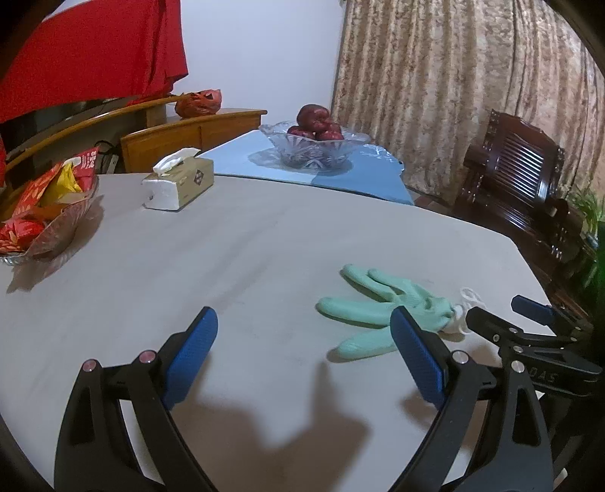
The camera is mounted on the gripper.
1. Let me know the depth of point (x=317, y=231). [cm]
approx. 31.7cm
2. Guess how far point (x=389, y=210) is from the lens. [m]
approx. 0.390m
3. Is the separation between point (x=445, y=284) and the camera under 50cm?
yes
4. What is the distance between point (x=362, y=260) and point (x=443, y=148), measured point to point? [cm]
approx. 199.5cm
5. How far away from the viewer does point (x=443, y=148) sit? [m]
approx. 1.638m
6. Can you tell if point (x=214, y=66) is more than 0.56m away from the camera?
yes
